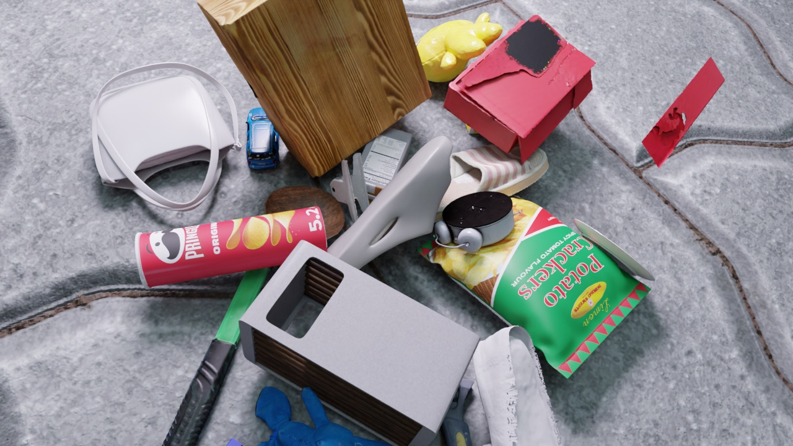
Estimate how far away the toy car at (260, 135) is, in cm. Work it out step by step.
Edge pixels: (261, 107), (259, 170)
Actual size ≈ 9.7 cm
Size in the image = √((261 − 259)² + (170 − 107)²) = 63 px
Focal length ≈ 570 px
Depth = focal length × actual size / size in the image = 570 × 9.7 / 63 = 87.8 cm
